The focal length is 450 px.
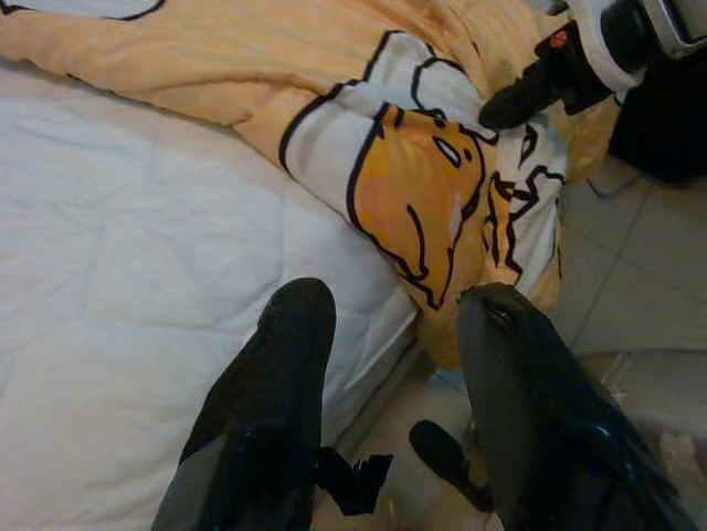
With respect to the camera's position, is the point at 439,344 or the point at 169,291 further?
the point at 439,344

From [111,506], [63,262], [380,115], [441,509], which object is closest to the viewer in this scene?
[111,506]

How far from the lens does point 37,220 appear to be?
0.297 meters

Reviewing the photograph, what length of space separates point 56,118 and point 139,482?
27.6 cm

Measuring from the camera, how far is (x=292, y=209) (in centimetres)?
32.9

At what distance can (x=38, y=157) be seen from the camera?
1.065 ft

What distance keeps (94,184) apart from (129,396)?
0.155 metres

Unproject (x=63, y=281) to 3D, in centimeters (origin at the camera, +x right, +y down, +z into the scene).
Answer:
(-18.2, 0.7, 27.8)

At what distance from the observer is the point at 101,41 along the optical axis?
1.110ft

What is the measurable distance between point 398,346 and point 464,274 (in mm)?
112

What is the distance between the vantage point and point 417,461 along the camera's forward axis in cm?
84.4

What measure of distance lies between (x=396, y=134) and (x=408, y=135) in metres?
0.010

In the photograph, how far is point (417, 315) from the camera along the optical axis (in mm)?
433

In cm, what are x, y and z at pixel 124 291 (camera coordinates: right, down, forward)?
(-14.6, 1.4, 28.1)

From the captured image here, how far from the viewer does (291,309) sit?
0.086 m

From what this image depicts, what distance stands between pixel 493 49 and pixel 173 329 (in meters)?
0.391

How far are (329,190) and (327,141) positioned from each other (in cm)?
3.5

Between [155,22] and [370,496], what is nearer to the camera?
[370,496]

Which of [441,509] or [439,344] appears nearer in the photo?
[439,344]

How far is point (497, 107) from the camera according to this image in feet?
1.182

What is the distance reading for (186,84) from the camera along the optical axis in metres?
0.327

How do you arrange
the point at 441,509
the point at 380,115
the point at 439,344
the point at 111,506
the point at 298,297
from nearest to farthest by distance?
the point at 298,297, the point at 111,506, the point at 380,115, the point at 439,344, the point at 441,509

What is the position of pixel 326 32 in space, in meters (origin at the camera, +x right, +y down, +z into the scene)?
(-0.028, -0.212, 0.400)
